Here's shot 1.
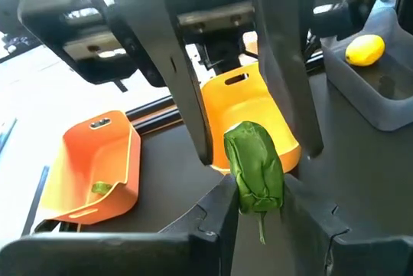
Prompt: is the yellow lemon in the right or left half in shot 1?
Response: Right

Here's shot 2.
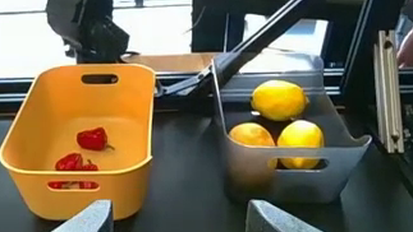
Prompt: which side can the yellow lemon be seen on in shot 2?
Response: Right

